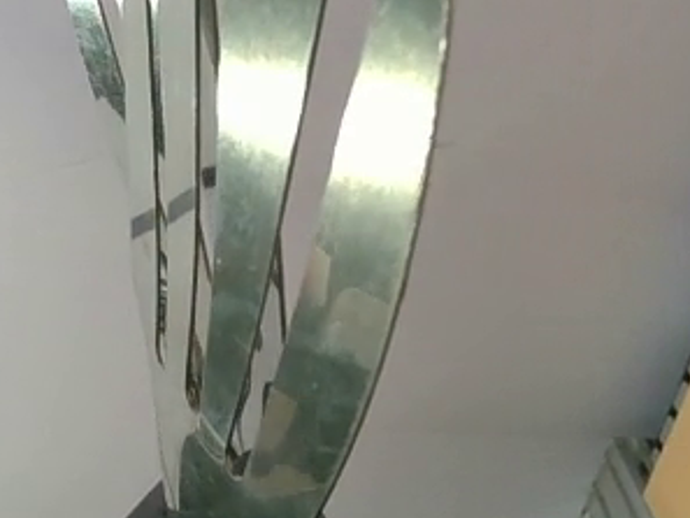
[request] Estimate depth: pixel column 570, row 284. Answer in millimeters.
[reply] 622 mm
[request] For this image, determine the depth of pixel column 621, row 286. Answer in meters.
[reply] 0.623 m
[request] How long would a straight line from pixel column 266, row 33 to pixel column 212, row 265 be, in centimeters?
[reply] 2.7 cm
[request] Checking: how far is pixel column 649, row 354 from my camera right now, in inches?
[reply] 25.6 in
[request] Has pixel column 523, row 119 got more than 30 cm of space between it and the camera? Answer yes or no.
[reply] yes
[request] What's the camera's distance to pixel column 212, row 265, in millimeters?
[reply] 106 mm
